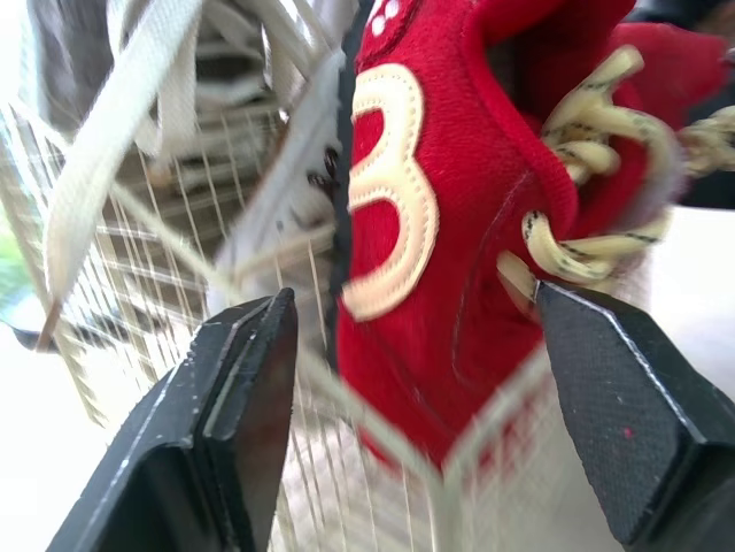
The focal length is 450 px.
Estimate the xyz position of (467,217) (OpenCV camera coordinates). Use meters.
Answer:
(0.020, -0.012, 0.097)

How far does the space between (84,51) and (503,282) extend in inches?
5.82

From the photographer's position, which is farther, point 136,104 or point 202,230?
point 202,230

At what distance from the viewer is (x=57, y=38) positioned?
0.466 ft

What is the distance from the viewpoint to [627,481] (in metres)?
0.07

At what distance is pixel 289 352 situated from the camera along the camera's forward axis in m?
0.09

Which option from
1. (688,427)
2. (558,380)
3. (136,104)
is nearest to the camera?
(688,427)

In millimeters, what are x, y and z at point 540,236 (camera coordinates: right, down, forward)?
(35, -8, 94)

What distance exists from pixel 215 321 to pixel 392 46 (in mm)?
72

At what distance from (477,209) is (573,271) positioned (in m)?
0.03

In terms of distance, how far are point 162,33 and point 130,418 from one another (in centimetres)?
11.9

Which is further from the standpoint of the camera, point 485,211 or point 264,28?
point 264,28

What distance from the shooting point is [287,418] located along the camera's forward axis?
83 millimetres

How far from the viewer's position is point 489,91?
0.304ft

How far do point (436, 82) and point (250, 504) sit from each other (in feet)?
0.28

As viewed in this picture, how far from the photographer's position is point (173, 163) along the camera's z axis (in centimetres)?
16.8

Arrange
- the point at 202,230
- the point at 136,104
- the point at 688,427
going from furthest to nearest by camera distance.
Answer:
the point at 202,230 > the point at 136,104 > the point at 688,427

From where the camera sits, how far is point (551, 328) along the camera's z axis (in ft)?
0.30

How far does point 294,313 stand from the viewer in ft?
0.30

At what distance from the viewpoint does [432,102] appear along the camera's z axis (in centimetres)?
9.7

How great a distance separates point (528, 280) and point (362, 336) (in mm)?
44

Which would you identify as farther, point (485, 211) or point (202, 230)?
point (202, 230)

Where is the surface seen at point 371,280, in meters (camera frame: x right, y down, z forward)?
(0.000, 0.002, 0.114)
